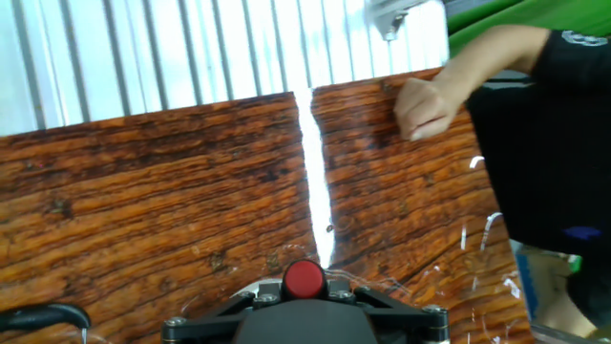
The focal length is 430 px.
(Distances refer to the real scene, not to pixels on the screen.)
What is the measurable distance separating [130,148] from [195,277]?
0.520 ft

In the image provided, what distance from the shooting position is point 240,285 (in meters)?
0.520

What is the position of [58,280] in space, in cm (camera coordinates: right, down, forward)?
(-23.8, 9.7, 41.0)

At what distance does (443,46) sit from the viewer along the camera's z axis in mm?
732

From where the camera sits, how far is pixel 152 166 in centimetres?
46.0

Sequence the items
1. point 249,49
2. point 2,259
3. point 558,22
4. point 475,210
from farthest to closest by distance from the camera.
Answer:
point 558,22
point 475,210
point 249,49
point 2,259

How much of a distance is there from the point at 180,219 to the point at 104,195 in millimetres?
82

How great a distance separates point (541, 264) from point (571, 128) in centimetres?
169.8

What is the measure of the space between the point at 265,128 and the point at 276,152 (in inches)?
1.30

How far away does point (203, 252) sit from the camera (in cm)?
49.3

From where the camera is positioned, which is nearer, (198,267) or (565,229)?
(198,267)

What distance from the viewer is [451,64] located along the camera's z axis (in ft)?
2.366

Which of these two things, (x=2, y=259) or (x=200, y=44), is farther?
(x=200, y=44)

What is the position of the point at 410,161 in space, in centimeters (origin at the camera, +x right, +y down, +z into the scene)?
(16.3, -2.6, 68.9)

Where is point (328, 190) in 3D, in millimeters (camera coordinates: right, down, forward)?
(27, 17, 595)

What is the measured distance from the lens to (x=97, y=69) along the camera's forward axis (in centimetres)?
43.1

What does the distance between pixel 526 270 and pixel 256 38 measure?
7.687 feet

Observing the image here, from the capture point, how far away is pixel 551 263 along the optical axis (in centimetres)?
220.5

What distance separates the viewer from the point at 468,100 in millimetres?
1060

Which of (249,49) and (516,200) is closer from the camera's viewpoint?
(249,49)

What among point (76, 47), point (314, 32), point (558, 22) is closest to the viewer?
point (76, 47)

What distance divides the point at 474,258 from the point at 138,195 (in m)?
0.582

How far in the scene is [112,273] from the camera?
0.438 meters
